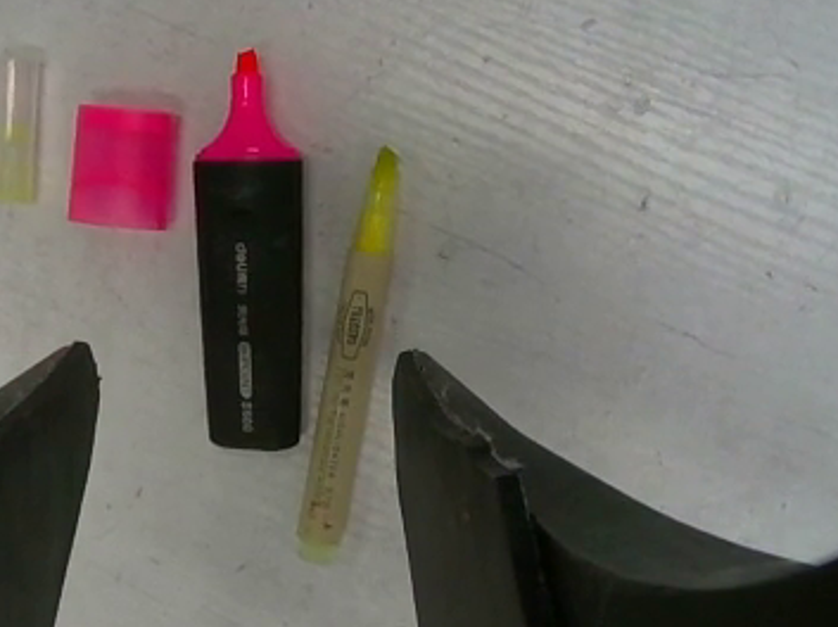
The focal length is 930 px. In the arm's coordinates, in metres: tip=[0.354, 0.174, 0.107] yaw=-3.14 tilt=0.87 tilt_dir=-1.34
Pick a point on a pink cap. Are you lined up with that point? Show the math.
Pink cap: at (124, 143)
Where the gripper would land if it went straight down: (344, 321)
Offset right in the picture ≈ -0.055 m
Offset up in the picture ≈ 0.044 m
Picture right, in the arm's axes = (cos(yaw), sin(yaw)) = (cos(-3.14), sin(-3.14)) = (-1.000, -0.002)
Picture up, in the arm's axes = (-sin(yaw), cos(yaw)) = (0.002, -1.000)
Move = offset right × picture right + offset up × picture up = -0.055 × (-1.000, -0.002) + 0.044 × (0.002, -1.000) = (0.055, -0.044) m
New position = tip + move = (0.354, 0.174) + (0.055, -0.044) = (0.409, 0.130) m
Length of the move = √(0.055² + (-0.044)²) = 0.070 m
Lined up (within 0.02 m)? 0.070 ≥ 0.02, so no
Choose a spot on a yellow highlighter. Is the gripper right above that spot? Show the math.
Yellow highlighter: at (366, 274)
Where the gripper would land if it went straight down: (344, 321)
Offset right in the picture ≈ 0.005 m
Offset up in the picture ≈ 0.012 m
Picture right, in the arm's axes = (cos(yaw), sin(yaw)) = (cos(-3.14), sin(-3.14)) = (-1.000, -0.002)
Picture up, in the arm's axes = (-sin(yaw), cos(yaw)) = (0.002, -1.000)
Move = offset right × picture right + offset up × picture up = 0.005 × (-1.000, -0.002) + 0.012 × (0.002, -1.000) = (-0.005, -0.012) m
New position = tip + move = (0.354, 0.174) + (-0.005, -0.012) = (0.349, 0.162) m
Length of the move = √((-0.005)² + (-0.012)²) = 0.013 m
Lined up (within 0.02 m)? 0.013 < 0.02, so yes
